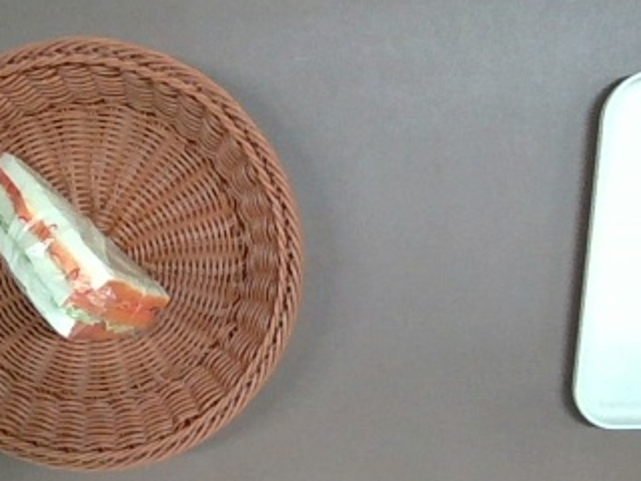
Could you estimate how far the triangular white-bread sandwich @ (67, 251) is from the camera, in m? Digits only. 0.451
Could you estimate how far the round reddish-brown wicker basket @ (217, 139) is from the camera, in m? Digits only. 0.533
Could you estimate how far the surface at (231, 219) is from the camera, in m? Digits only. 0.562
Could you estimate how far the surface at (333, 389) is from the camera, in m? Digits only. 0.603
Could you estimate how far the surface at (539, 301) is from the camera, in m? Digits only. 0.619
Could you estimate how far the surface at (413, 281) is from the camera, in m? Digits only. 0.603
